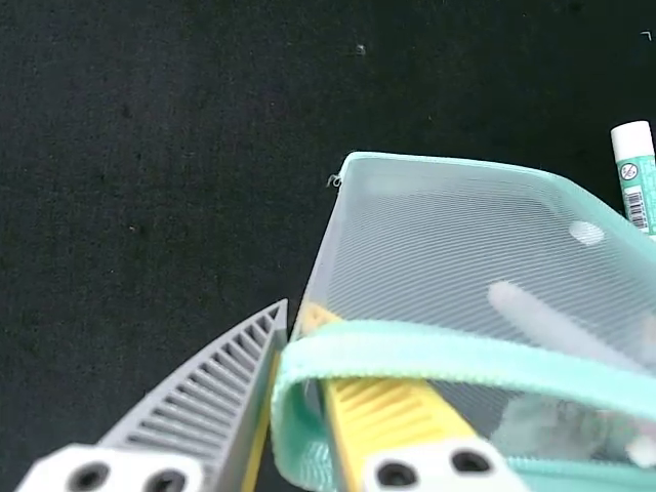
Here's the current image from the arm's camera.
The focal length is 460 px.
- Please tell me the depth of point (85, 124) as seen from the camera.
- ~270 millimeters.
- What's the camera's distance to point (319, 117)?
- ~275 millimeters.
- What depth does the camera see point (110, 137) at?
- ~270 millimeters.
- Measure how far point (85, 124) and point (149, 194) are from each other.
- ~54 millimeters.
